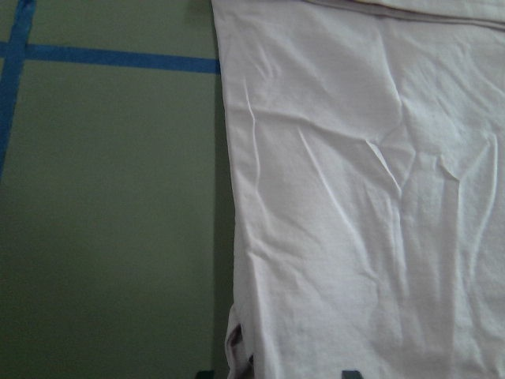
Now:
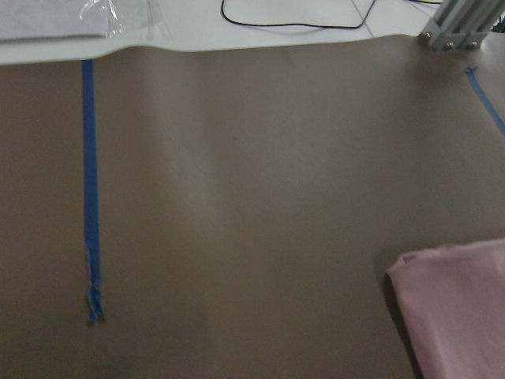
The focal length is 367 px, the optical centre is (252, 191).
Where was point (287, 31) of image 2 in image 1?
out of view
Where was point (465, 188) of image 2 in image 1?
out of view
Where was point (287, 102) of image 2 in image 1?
out of view
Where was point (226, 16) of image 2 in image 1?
out of view
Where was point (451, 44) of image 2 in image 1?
out of view
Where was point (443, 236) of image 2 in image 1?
out of view
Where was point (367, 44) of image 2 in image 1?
out of view
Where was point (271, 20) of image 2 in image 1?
out of view
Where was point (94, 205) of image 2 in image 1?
out of view
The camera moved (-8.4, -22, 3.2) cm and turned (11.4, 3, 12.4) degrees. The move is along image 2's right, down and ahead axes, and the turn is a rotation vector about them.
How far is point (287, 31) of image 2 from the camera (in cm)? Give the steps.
Match in image 1: out of view, so can't triangulate
Depth by eye ≈ 57.0 cm
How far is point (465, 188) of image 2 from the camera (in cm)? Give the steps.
Match in image 1: out of view, so can't triangulate
Depth by eye ≈ 33.0 cm
